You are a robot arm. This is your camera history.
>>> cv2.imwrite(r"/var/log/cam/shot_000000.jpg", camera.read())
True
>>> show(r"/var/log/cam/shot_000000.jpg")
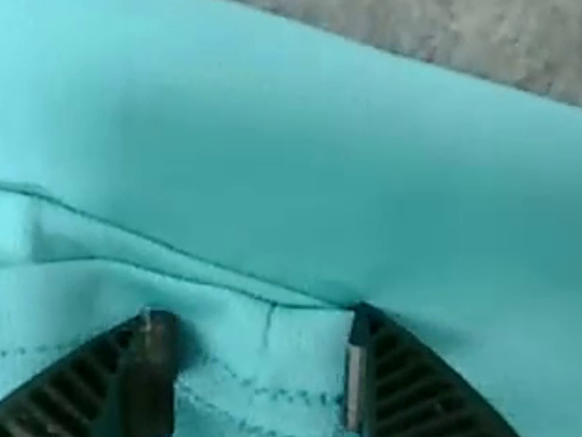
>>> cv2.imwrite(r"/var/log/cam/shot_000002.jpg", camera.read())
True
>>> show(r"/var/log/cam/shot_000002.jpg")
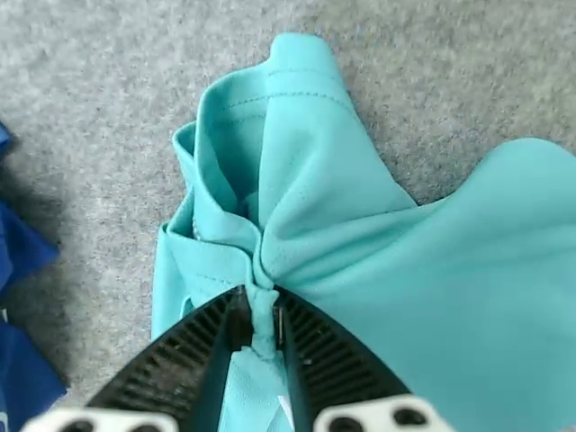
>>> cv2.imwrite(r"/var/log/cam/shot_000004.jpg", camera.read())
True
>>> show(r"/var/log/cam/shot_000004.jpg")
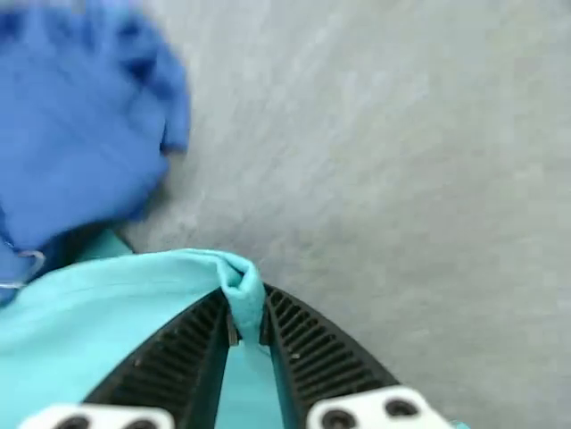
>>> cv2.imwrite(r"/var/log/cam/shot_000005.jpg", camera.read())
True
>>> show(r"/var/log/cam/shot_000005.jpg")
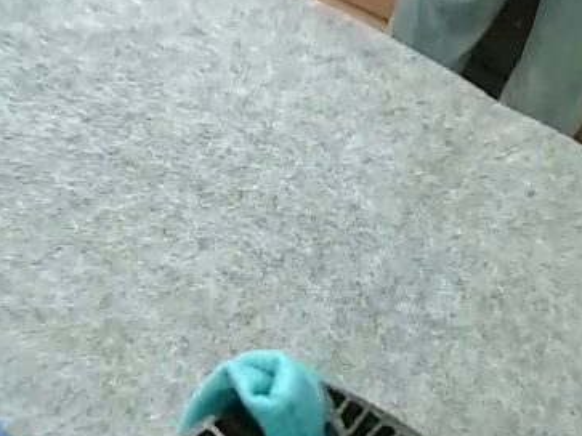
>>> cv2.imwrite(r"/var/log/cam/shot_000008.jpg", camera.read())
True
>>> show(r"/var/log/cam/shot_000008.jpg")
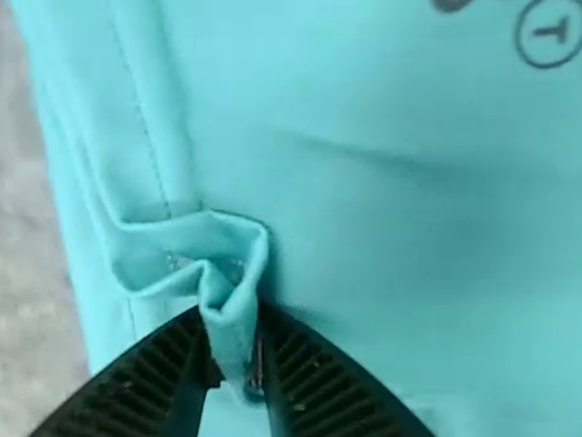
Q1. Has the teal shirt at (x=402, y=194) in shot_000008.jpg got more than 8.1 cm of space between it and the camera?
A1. yes

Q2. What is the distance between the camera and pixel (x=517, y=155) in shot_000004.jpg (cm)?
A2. 30.7

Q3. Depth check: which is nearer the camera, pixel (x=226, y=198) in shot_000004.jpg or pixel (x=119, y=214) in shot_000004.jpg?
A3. pixel (x=119, y=214) in shot_000004.jpg

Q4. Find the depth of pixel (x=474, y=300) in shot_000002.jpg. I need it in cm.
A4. 14.6

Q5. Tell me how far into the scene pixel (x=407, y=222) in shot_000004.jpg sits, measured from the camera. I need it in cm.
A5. 29.6

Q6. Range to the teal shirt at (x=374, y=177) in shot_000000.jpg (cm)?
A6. 12.1

